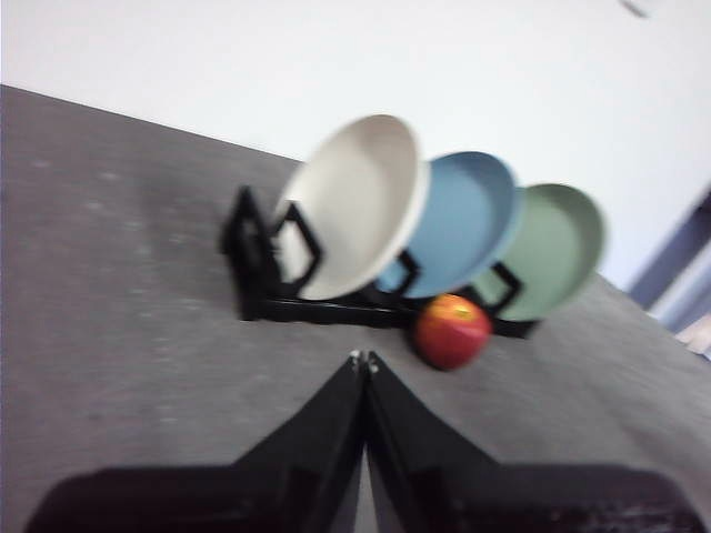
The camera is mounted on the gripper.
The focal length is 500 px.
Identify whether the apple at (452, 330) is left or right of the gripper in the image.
Right, I think.

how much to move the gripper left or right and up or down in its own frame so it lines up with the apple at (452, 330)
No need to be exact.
Shift 0.09 m to the right and 0.16 m down.

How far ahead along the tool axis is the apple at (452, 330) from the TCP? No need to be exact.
Around 0.33 m to go.

